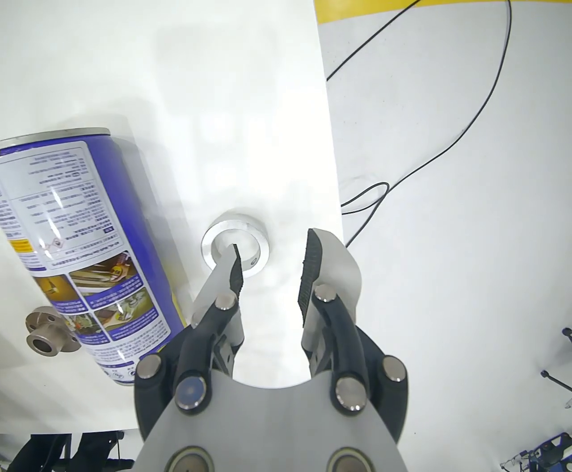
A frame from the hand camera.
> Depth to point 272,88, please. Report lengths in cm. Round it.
It's roughly 13 cm from the lens.
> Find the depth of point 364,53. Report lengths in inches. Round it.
It's roughly 24 in from the lens.
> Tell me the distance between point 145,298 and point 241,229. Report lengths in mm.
Looks like 73 mm.
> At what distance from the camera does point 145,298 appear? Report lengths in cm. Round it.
Point 145,298 sits about 13 cm away.
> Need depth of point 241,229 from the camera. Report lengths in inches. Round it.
Close to 6 in.
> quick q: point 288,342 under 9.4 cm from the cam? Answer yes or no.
no
